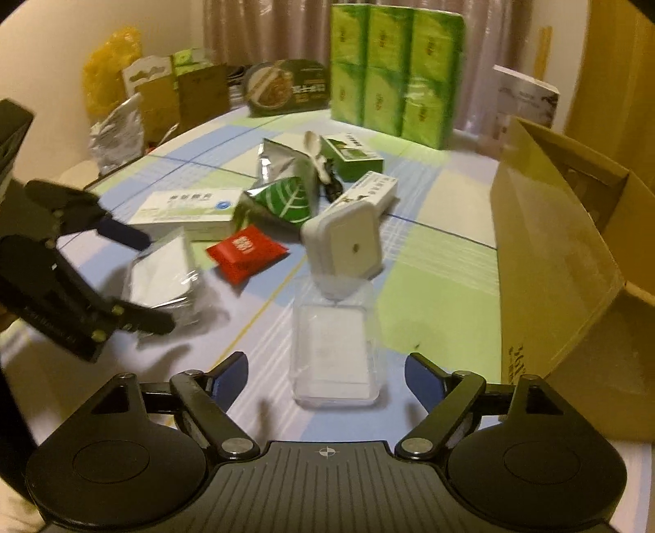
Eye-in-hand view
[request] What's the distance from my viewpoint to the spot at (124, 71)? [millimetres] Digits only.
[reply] 943
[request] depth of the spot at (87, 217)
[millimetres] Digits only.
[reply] 182
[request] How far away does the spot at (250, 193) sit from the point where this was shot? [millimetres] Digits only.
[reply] 283
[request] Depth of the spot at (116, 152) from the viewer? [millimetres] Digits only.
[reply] 926
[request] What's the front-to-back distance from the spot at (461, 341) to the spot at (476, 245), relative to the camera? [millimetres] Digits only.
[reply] 88
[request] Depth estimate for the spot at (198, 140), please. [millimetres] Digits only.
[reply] 506
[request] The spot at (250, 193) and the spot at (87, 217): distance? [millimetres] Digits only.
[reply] 155
